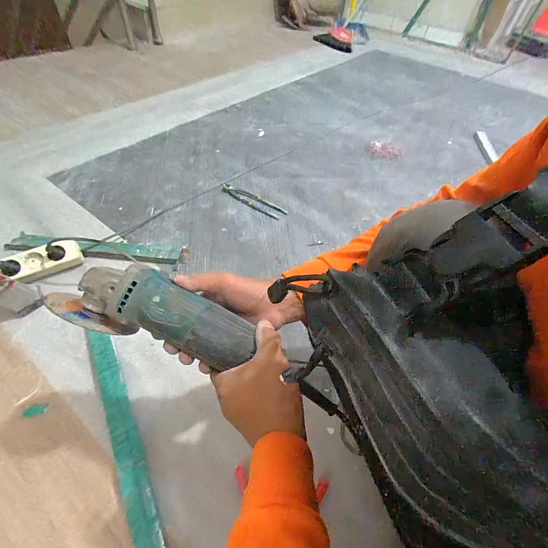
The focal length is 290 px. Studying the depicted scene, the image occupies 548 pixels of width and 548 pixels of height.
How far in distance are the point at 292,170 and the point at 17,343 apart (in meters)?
0.897

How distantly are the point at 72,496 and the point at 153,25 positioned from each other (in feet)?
7.874

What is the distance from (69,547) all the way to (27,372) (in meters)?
0.297

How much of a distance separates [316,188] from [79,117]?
1046mm

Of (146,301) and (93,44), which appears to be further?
(93,44)

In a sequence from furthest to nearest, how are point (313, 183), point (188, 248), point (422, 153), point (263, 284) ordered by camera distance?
1. point (422, 153)
2. point (313, 183)
3. point (188, 248)
4. point (263, 284)

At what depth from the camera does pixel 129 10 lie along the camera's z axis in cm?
178.4

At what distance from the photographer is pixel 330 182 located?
1.018 metres

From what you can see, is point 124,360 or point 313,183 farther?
point 313,183

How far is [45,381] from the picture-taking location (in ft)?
1.741

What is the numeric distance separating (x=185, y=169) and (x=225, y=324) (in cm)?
85.4

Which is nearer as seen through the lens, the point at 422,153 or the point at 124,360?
the point at 124,360

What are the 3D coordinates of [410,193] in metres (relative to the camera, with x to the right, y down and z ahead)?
(0.551, -0.323, 1.163)

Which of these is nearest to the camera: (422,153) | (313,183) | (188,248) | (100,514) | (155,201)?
(100,514)

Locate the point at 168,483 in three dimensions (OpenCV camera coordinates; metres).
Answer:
(-0.166, 0.329, 0.453)

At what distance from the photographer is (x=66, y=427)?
0.497 m

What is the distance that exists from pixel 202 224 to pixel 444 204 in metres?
0.685

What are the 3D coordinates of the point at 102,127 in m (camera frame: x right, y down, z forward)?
(-0.740, -0.634, 1.244)

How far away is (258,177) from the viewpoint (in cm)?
100.9

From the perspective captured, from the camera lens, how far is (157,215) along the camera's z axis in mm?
851

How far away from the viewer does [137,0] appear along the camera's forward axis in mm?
1707

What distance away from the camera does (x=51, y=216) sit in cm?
82.2

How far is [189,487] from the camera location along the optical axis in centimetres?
45.5
